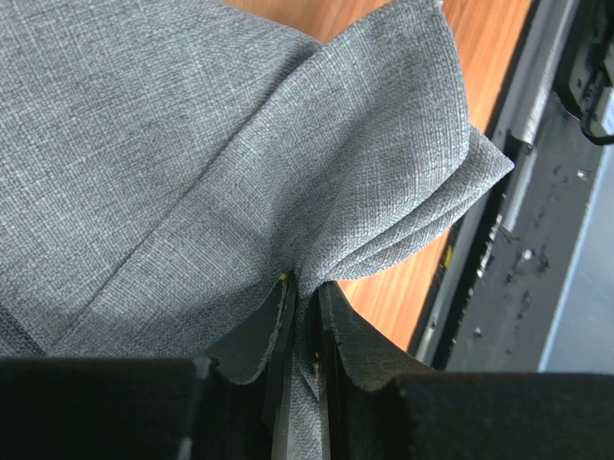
In this image, the depth of the grey napkin near column 133, row 144 is roughly 11 centimetres.
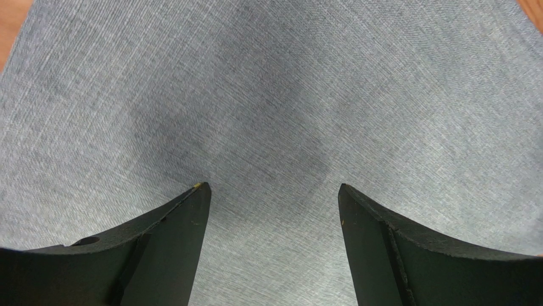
In this image, the depth of the napkin near column 268, row 96 is roughly 15 centimetres.
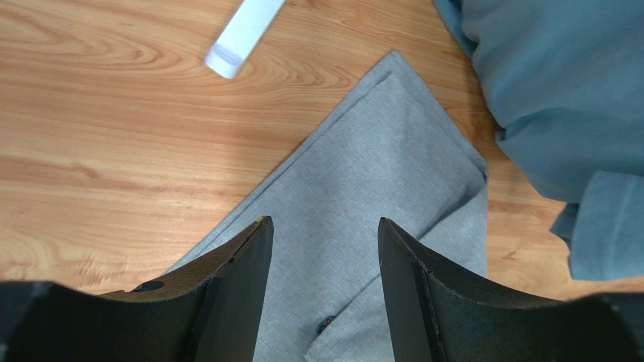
In this image, the depth of the napkin near column 378, row 166 is roughly 37 centimetres.
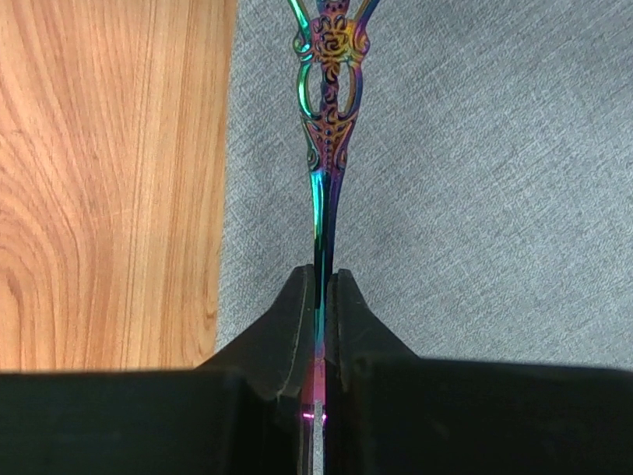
In this image, the depth of pixel column 622, row 417 is roughly 3 centimetres.
